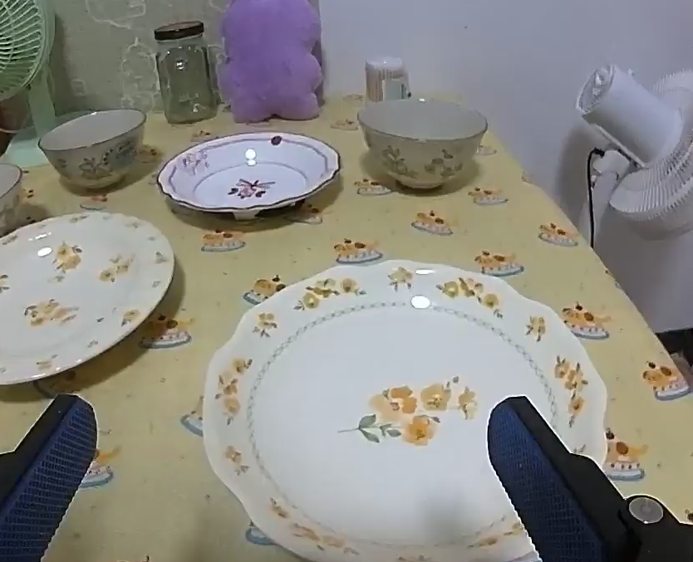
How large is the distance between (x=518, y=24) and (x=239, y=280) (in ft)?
2.09

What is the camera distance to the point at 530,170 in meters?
0.88

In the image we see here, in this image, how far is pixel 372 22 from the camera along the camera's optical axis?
2.306 feet

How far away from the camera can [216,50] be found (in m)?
0.70

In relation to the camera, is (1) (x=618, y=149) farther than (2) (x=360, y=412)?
Yes

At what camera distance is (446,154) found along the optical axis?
0.44 metres

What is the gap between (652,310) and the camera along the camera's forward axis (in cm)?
115.8

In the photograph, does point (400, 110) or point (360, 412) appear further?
point (400, 110)

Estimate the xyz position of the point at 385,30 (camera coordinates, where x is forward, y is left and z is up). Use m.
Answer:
(0.711, -0.066, 0.378)

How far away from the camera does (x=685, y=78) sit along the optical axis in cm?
63.7

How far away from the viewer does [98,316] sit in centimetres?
33.8

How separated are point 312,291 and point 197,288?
104 millimetres

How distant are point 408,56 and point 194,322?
0.58 meters

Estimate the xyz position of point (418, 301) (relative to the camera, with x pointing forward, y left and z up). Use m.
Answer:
(0.335, -0.047, -0.014)

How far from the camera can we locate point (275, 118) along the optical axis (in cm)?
67.5

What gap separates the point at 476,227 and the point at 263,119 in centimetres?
36.2

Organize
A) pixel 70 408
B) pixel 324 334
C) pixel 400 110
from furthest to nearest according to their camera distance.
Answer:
pixel 400 110 > pixel 324 334 > pixel 70 408

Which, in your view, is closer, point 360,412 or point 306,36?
point 360,412

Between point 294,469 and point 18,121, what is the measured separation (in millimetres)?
805

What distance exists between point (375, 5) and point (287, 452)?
66.5cm

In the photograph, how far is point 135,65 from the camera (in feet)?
2.29

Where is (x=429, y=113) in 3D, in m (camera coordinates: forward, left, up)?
(0.520, -0.090, 0.176)

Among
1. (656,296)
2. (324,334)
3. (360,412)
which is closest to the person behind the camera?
(360,412)
